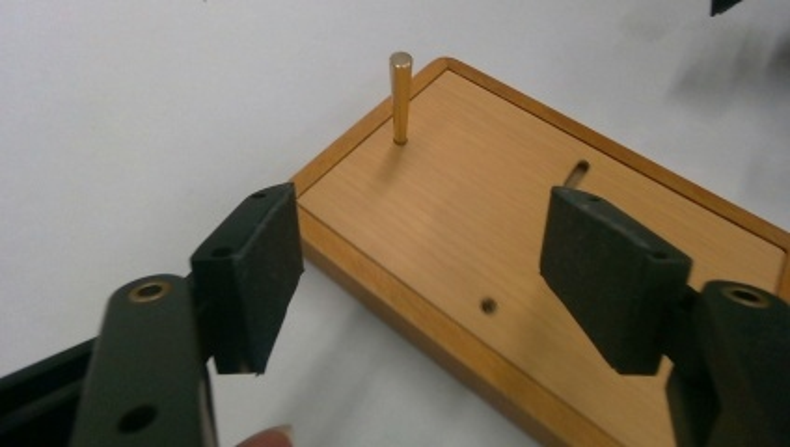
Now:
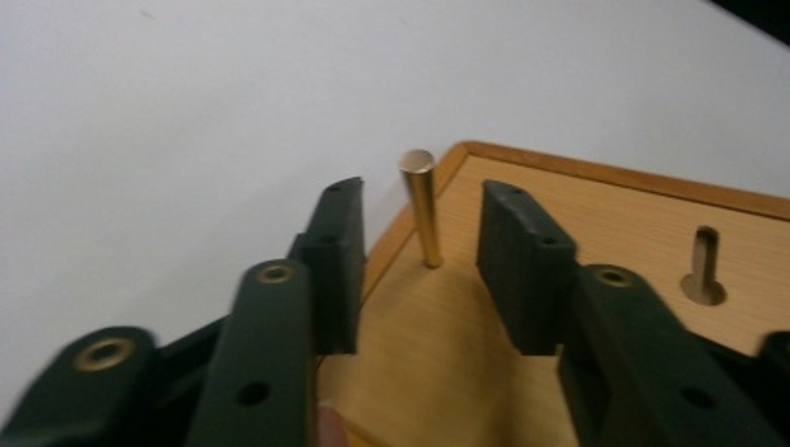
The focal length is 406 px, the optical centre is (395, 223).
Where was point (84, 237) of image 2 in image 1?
[160, 130]
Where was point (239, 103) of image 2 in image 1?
[263, 49]
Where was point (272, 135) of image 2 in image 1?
[285, 67]
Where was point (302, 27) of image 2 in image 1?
out of view
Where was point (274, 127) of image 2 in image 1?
[287, 62]
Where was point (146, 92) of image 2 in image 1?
[200, 46]
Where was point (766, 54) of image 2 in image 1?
out of view
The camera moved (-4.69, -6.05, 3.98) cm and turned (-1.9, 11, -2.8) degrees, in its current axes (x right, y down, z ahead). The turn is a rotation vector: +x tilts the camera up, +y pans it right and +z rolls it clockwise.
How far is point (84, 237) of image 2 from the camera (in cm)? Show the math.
Match in image 1: (160, 130)
Lens distortion: small
Corrected for the turn = (160, 130) rotated by (1.9, -11, 2.8) degrees = (45, 85)
Disparity in y = 85 - 237 = -152 px
Pixels from centre = 85 - 223 = -138 px
Depth = (focal length · move down - pixels from centre · move ahead) / disparity = (406 · (-6.05) - (-138) · 3.98) / (-152) = (-2456.3 - (-549.24)) / (-152) = -1907.06 / (-152) = 12.5 cm
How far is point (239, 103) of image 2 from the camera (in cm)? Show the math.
Match in image 1: (263, 49)
Lens distortion: small
Corrected for the turn = (263, 49) rotated by (1.9, -11, 2.8) degrees = (177, 8)
Disparity in y = 8 - 103 = -95 px
Pixels from centre = 8 - 223 = -215 px
Depth = (focal length · move down - pixels from centre · move ahead) / disparity = (406 · (-6.05) - (-215) · 3.98) / (-95) = (-2456.3 - (-855.7)) / (-95) = -1600.6 / (-95) = 16.8 cm
